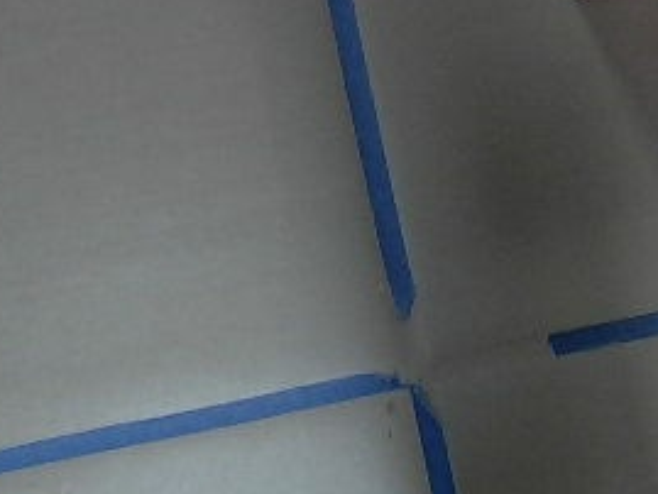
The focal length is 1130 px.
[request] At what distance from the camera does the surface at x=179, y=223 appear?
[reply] 18.6 in, roughly.
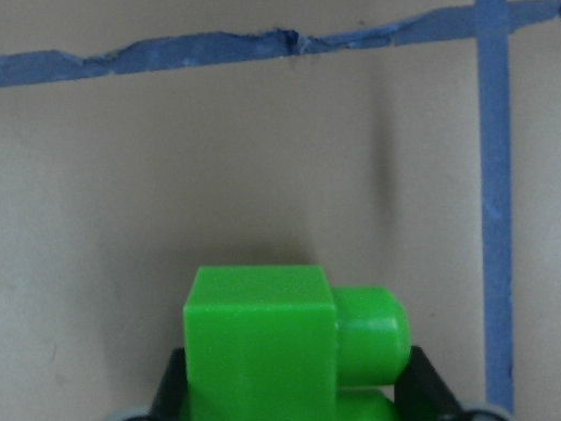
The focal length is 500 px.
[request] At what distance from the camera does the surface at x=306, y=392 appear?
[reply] 5.2 in, roughly.
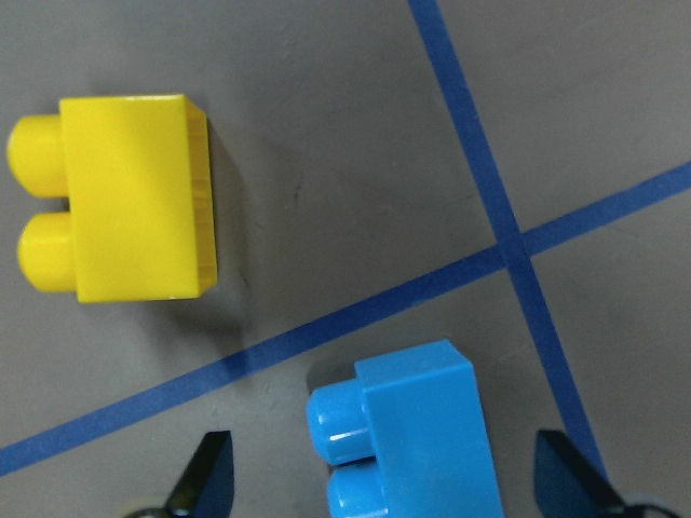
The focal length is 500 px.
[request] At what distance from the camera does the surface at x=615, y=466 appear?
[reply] 8.1 in, roughly.
